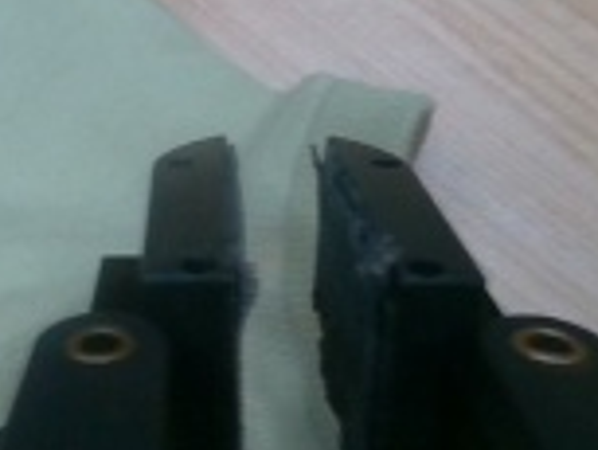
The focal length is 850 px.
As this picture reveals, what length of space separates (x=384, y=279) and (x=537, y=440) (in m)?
0.020

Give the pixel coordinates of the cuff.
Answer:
[349,119]

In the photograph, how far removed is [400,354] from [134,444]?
0.028m

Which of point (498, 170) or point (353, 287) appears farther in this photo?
point (498, 170)

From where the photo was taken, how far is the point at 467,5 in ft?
0.579

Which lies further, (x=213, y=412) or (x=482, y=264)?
(x=482, y=264)

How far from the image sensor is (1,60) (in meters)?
0.168

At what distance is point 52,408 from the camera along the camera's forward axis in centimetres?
6.4

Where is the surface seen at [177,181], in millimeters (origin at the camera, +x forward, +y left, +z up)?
(96, 14, 5)

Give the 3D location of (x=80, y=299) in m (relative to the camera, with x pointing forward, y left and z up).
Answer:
(0.134, 0.035, -0.012)

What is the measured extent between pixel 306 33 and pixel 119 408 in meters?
0.123

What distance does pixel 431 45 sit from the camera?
0.565 feet

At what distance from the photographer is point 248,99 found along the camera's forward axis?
16.5 cm

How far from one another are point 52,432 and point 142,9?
12.9 centimetres

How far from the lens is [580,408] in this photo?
0.226ft

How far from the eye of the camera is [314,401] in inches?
4.65

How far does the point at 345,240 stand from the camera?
0.090 meters

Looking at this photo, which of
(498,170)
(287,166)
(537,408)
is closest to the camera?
(537,408)
